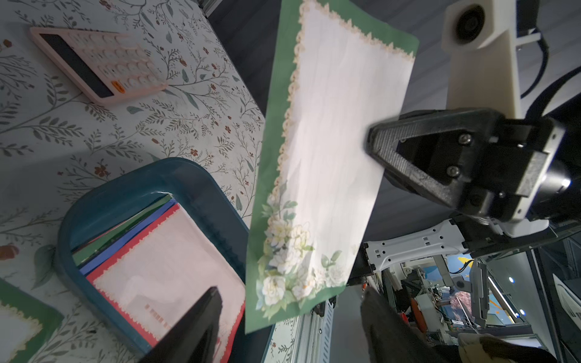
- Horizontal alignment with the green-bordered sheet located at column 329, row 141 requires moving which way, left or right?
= right
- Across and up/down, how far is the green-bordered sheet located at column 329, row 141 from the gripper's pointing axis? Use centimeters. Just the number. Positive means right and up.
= 2.3, 5.4
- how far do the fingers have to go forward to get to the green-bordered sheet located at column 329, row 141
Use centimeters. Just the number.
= 5.4
